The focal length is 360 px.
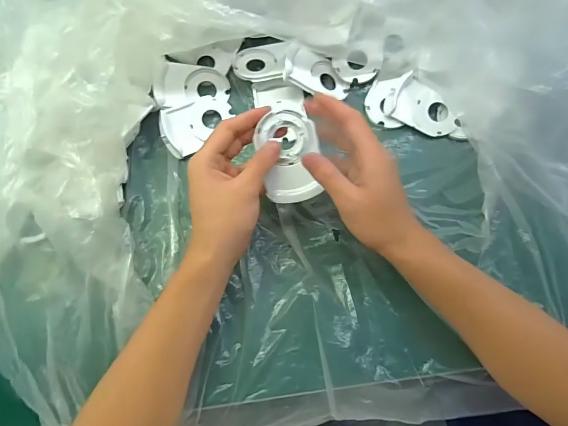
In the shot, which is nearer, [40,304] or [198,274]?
[198,274]

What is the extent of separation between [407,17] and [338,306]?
34.6 centimetres

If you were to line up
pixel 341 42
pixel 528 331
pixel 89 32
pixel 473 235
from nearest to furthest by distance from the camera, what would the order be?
pixel 528 331
pixel 89 32
pixel 473 235
pixel 341 42

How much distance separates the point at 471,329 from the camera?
0.320 m

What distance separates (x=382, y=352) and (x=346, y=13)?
0.359m

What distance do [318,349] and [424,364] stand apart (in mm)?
101

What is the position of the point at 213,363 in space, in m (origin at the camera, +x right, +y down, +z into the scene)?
(-0.066, 0.141, 0.342)

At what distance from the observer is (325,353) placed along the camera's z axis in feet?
1.117

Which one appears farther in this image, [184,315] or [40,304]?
[40,304]

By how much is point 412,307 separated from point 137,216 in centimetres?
29.8

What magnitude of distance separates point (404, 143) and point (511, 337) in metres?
0.221

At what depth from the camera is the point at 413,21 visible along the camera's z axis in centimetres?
42.8

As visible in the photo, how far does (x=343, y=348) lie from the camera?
0.338 m

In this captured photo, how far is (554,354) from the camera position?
11.27 inches

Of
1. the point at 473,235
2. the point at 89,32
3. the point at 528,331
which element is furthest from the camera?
the point at 473,235

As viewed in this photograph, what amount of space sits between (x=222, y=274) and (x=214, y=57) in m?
0.282

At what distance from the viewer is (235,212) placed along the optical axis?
300 mm

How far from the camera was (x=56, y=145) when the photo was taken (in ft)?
1.077

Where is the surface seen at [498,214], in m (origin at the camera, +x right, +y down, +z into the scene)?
(0.214, 0.002, 0.362)

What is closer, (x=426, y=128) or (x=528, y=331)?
(x=528, y=331)

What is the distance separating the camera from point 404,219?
309mm

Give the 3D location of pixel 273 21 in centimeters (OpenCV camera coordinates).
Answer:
(-1.1, -19.3, 36.7)

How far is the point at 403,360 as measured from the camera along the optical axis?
0.342 meters
